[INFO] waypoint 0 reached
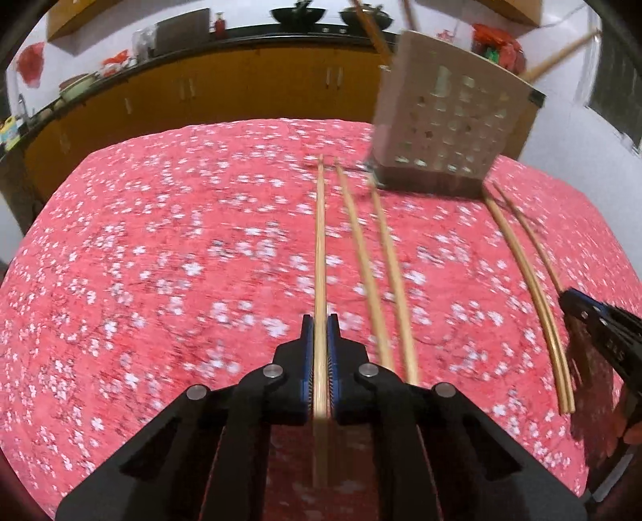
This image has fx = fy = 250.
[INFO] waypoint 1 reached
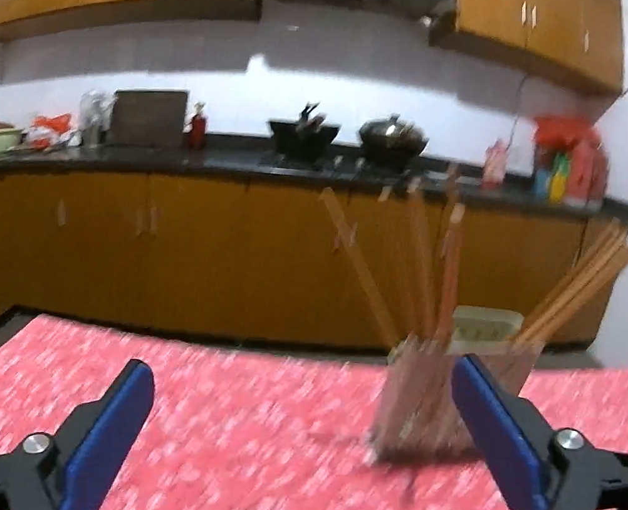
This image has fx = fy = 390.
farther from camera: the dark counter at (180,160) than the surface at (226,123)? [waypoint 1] No.
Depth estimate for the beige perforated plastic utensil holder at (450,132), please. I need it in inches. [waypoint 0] 6.6 in.
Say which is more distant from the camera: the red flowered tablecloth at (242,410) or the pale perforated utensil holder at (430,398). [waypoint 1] The red flowered tablecloth.
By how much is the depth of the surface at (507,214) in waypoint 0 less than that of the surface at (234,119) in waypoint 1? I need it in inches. 63.3 in.
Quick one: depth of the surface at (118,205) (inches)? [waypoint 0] 7.2 in.
